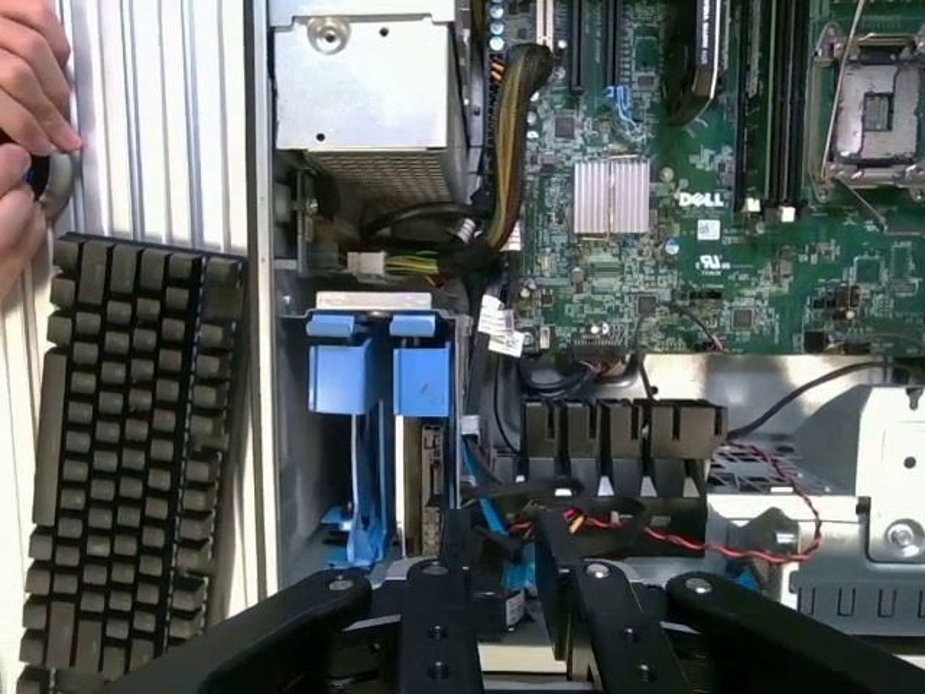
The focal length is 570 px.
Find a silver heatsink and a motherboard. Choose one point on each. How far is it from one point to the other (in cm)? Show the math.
Silver heatsink: pixel (612, 187), depth ≈ 33.7 cm
Motherboard: pixel (727, 151), depth ≈ 34.0 cm
Offset across the image ≈ 7.5 cm
Depth offset = 34.0 - 33.7 = 0.3 cm
Distance = √(offset across the image² + depth offset²) = √(7.5² + 0.3²) = 7.5 cm
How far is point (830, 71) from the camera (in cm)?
33.3
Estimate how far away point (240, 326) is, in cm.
36.7
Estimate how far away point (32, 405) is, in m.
0.400
